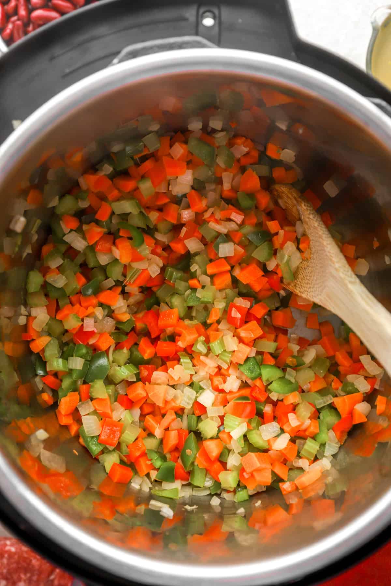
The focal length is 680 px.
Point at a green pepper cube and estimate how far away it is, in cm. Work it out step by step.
Position in the image: (189, 451)
Opposite edges: (186, 471), (192, 432)
Apparent size = √((192 - 186)² + (471 - 432)²) = 39 px
Actual size ≈ 2.4 cm
Depth = focal length × actual size / apparent size = 680 × 2.4 / 39 = 41.8 cm
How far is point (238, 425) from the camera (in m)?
0.415
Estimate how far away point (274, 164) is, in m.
0.419
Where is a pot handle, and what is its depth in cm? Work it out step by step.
Position in the image: (161, 47)
Opposite edges: (109, 63), (214, 43)
Apparent size = √((214 - 109)² + (63 - 43)²) = 107 px
Actual size ≈ 5.3 cm
Depth = focal length × actual size / apparent size = 680 × 5.3 / 107 = 33.7 cm
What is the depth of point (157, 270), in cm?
42.5
